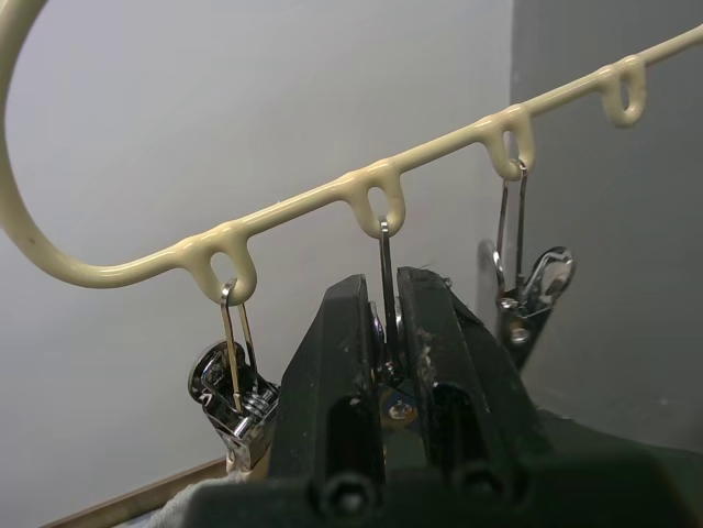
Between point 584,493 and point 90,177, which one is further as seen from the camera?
point 90,177

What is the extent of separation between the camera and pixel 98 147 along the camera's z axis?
2.260 ft

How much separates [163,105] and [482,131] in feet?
2.289

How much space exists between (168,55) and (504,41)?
619mm

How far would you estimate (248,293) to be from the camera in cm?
11.7

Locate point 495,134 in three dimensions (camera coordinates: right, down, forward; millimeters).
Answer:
(43, -37, 129)

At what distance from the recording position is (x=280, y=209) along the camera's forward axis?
112 mm

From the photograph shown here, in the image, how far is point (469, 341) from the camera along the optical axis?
0.074 metres

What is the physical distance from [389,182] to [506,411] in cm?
6.9

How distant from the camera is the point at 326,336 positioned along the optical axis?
0.257 feet

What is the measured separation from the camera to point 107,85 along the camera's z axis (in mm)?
660

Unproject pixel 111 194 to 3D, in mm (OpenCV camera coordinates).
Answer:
(-404, -111, 718)

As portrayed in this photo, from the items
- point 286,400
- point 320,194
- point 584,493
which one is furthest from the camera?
point 320,194

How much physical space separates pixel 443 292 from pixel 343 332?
0.075ft

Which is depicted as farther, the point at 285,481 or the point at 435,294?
the point at 435,294

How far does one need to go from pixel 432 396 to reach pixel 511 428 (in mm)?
12

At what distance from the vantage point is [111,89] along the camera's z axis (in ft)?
2.178

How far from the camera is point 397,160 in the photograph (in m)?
0.117

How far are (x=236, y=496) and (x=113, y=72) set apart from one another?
76.9 cm

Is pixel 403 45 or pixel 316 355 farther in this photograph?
pixel 403 45

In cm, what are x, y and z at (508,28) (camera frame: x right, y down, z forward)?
(30.0, -45.0, 83.5)

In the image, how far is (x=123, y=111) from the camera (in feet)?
2.236

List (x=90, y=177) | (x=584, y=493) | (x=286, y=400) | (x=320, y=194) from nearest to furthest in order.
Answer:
(x=584, y=493), (x=286, y=400), (x=320, y=194), (x=90, y=177)
